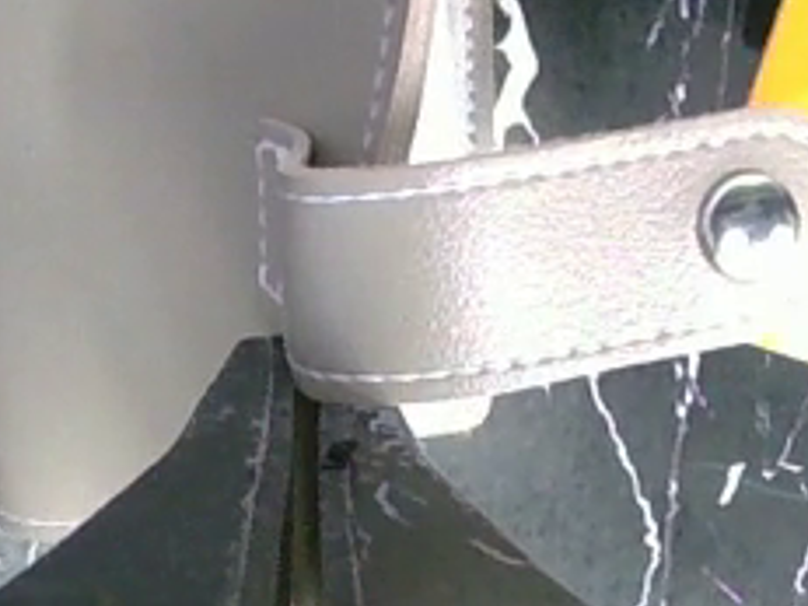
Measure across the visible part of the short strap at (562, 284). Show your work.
Physical size ≈ 2.0 cm
Opposite edges: (558, 144), (565, 375)
Size in the image = √((565 - 558)² + (375 - 144)²) = 231 px
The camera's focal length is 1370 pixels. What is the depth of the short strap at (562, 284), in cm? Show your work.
Distance = focal length · physical size / size in the image = 1370 · 2.0 / 231 = 11.9 cm
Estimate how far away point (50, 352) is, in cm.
18.0
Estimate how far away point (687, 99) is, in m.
0.232
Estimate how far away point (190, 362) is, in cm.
16.6
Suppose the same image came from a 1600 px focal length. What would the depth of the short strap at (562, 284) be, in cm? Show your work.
Distance = focal length · physical size / size in the image = 1600 · 2.0 / 231 = 13.9 cm
